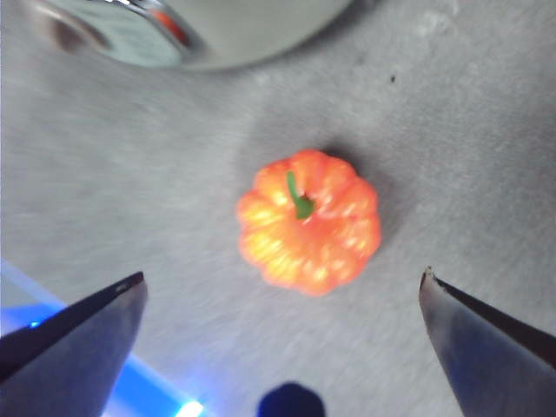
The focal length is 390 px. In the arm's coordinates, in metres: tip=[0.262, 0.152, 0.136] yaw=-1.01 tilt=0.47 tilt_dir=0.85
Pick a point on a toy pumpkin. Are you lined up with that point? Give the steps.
Toy pumpkin: pixel (308, 221)
Spot straight below the gripper: (304, 266)
Error right in the image ≈ 0.002 m
Error up in the image ≈ 0.025 m
Image right, in the arm's axes = (cos(yaw), sin(yaw)) = (cos(-1.01), sin(-1.01)) = (0.532, -0.847)
Image up, in the arm's axes = (-sin(yaw), cos(yaw)) = (0.847, 0.532)
Move = error right · image right + error up · image up = 0.002 · (0.532, -0.847) + 0.025 · (0.847, 0.532) = (0.022, 0.012) m
New position = tip + move = (0.262, 0.152) + (0.022, 0.012) = (0.284, 0.164) m
Length of the move = √(0.022² + 0.012²) = 0.025 m
Lined up (within 0.02 m)? 0.025 ≥ 0.02, so no
